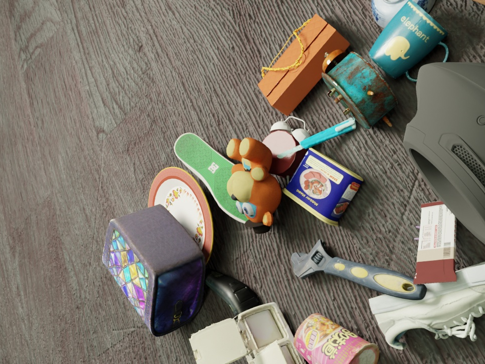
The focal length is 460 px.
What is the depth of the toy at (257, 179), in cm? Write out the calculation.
Opposite edges: (240, 139), (265, 232)
True span across the line of sight ≈ 17.2 cm
Apparent span = sqrt((265 - 240)^2 + (232 - 139)^2) = 96 px
Distance from the camera = focal length * true span / apparent span = 460 * 17.2 / 96 = 82.4 cm
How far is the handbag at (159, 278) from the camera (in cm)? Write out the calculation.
Opposite edges: (114, 218), (187, 323)
True span across the line of sight ≈ 25.9 cm
Apparent span = sqrt((187 - 114)^2 + (323 - 218)^2) = 128 px
Distance from the camera = focal length * true span / apparent span = 460 * 25.9 / 128 = 93.1 cm
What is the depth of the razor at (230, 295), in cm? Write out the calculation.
Opposite edges: (210, 269), (247, 309)
True span across the line of sight ≈ 10.6 cm
Apparent span = sqrt((247 - 210)^2 + (309 - 269)^2) = 54 px
Distance from the camera = focal length * true span / apparent span = 460 * 10.6 / 54 = 90.3 cm
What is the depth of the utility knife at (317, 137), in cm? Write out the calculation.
Opposite edges: (277, 157), (356, 121)
True span across the line of sight ≈ 15.3 cm
Apparent span = sqrt((356 - 277)^2 + (157 - 121)^2) = 87 px
Distance from the camera = focal length * true span / apparent span = 460 * 15.3 / 87 = 80.9 cm
